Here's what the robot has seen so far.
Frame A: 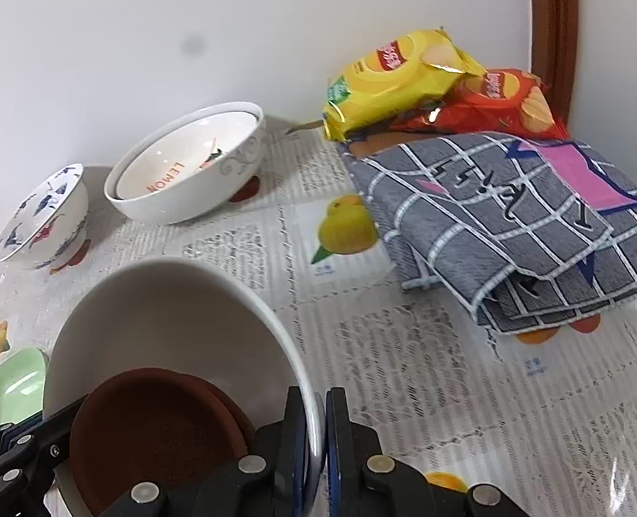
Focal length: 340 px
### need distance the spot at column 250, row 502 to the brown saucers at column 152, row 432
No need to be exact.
61 mm

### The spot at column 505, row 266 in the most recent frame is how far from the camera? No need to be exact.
157 mm

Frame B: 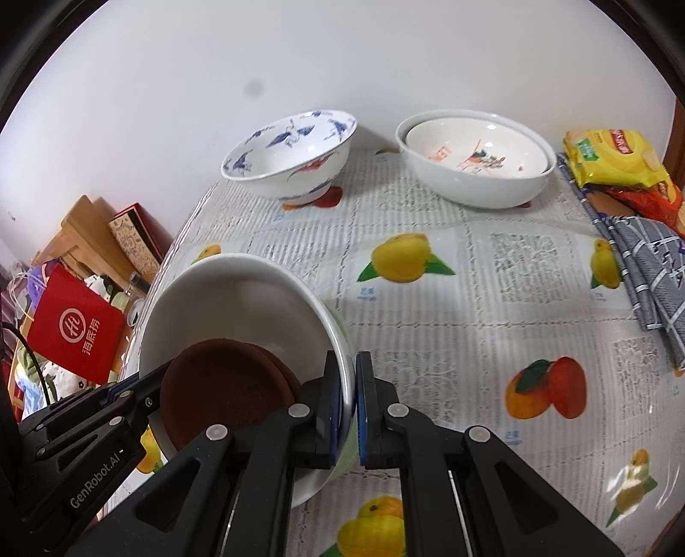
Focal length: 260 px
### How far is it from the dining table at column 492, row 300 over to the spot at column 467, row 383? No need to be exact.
76 mm

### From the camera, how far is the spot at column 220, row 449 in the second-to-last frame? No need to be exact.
98 mm

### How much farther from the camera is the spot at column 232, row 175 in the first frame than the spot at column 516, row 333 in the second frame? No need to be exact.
124 mm

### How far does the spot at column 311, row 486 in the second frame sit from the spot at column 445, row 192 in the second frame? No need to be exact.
264 mm

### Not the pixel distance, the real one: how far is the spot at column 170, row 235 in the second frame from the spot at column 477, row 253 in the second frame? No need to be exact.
711 mm

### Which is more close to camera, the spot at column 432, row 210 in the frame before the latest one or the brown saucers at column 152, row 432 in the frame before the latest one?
the brown saucers at column 152, row 432 in the frame before the latest one

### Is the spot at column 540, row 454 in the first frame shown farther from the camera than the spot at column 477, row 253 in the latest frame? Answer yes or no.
no

